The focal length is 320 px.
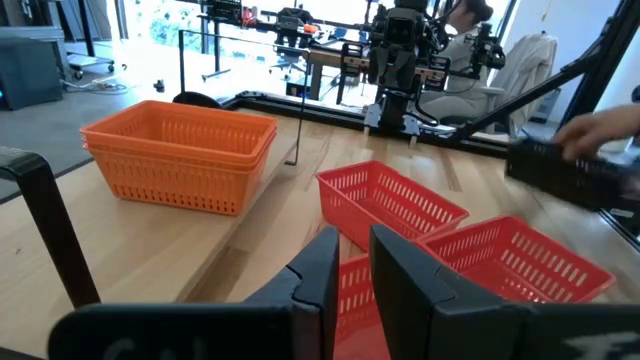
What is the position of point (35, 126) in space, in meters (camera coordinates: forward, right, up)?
(2.814, -2.526, 0.496)

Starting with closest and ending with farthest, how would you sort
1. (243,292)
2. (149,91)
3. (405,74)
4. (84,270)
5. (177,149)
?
1. (84,270)
2. (177,149)
3. (243,292)
4. (405,74)
5. (149,91)

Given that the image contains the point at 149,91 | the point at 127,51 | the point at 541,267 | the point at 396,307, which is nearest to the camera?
the point at 396,307

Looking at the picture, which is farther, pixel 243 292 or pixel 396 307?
pixel 243 292

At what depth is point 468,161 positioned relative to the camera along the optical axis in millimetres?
708

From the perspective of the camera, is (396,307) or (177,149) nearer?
(396,307)

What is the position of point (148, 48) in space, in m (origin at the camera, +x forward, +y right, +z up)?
(4.569, -2.481, 1.915)

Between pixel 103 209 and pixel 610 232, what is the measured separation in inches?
27.88

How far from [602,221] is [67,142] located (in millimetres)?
3355

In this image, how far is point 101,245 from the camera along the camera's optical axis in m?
0.276

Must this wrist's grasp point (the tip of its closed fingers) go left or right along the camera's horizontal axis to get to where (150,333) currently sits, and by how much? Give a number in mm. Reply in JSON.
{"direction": "left", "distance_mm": 29}

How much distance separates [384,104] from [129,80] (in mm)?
4378

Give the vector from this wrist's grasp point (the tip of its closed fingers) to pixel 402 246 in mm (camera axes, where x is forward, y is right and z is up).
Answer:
(-23, 11, 2)

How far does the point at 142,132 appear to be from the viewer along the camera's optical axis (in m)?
0.349

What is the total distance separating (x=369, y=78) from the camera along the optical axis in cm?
55.9

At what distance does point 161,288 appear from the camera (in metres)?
0.246

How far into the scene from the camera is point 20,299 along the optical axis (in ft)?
0.721

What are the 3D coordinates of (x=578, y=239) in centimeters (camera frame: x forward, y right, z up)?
(48.3, 38.6, -8.5)

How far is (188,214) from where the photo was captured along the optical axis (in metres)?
0.322

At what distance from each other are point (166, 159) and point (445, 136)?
0.654 meters

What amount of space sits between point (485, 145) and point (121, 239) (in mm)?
757

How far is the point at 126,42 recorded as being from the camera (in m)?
4.593

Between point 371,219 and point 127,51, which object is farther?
point 127,51

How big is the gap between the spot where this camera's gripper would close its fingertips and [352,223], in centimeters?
27.9

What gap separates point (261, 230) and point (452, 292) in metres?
0.354

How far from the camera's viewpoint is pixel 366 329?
29.0cm

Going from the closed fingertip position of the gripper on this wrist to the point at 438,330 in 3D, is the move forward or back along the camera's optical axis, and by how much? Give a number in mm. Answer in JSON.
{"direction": "back", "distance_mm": 53}
